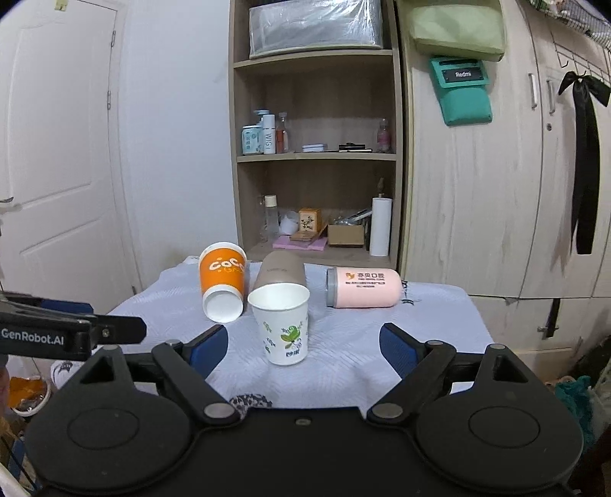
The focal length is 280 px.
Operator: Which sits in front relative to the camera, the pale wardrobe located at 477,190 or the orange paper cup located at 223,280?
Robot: orange paper cup
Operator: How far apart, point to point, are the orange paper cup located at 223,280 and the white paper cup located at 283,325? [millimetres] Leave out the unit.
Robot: 150
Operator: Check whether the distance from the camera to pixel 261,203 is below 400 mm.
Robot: no
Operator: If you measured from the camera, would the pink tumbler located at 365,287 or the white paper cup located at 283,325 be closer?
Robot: white paper cup
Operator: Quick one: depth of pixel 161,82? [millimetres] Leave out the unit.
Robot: 1061
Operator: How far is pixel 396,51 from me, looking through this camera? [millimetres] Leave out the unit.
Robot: 565
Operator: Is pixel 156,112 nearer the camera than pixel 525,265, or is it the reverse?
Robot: pixel 525,265
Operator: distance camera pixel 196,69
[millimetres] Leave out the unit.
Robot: 1016
